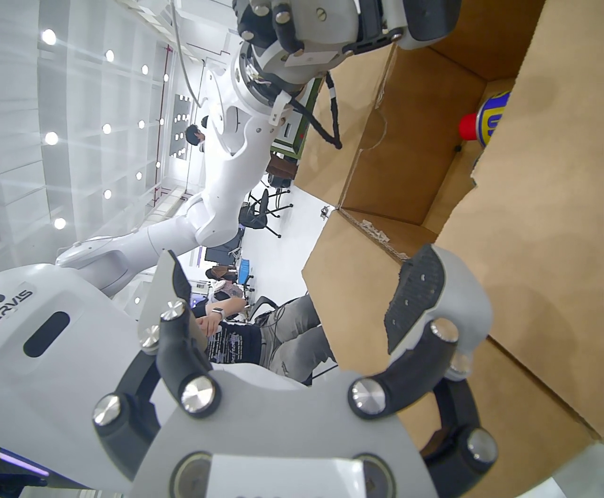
- How far is it from point (359, 278) over to point (538, 303) in meters?
- Between point (359, 278) and point (538, 303), the distance is 0.145 metres.
- What's the distance to point (426, 15) from the camera position in meters?
- From the look of it, point (426, 15) is 0.134 metres from the camera.
- Quick check: how far is point (260, 280) from point (426, 15) in meters?
- Point (426, 15) lies at a distance from point (260, 280) of about 3.945 metres.
- Tell me which of point (310, 276) and point (256, 103) is more distant from the lens.
- Between point (310, 276) and point (256, 103), the more distant from the lens is point (310, 276).
- From where the camera is, is point (538, 303) the more distant one compared to point (260, 280)?
- No
- How far away from the viewer does point (359, 278) sit in meters?
- The z-distance from the camera to point (359, 278) is 0.234 metres.
